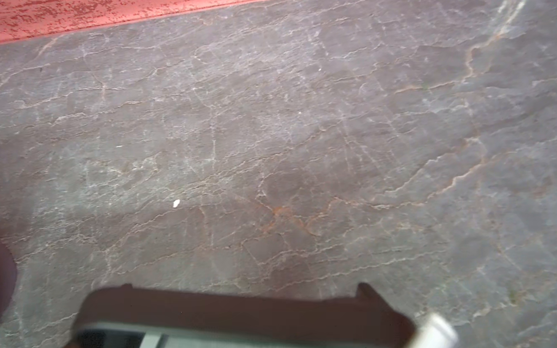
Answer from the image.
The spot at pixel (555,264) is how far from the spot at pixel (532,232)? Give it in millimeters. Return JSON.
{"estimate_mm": 22}
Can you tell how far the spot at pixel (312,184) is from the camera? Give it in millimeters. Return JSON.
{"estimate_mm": 263}
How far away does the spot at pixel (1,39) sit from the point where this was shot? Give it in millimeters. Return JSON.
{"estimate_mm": 391}
